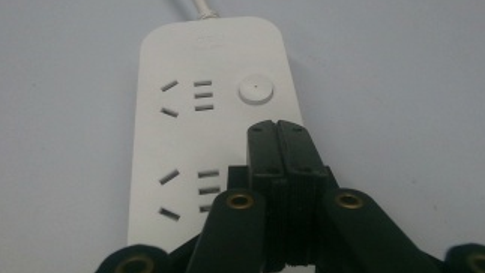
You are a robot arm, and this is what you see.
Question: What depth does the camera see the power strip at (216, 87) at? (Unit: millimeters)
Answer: Depth: 136 millimeters.

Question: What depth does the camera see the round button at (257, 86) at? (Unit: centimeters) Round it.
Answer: Roughly 13 centimeters.

